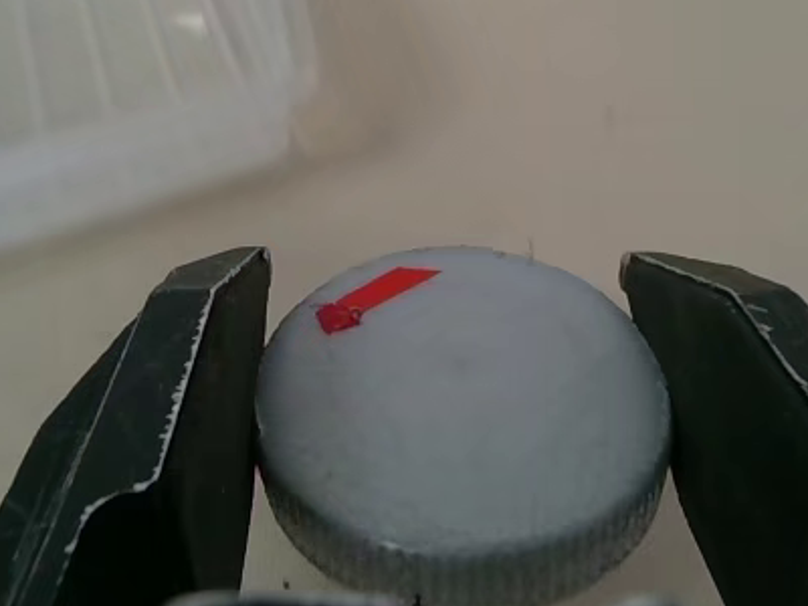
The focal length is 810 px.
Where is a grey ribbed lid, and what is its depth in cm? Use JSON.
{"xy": [465, 433], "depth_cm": 7.8}
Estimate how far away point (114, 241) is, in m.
0.138
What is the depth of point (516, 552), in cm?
6.9
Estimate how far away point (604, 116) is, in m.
0.153
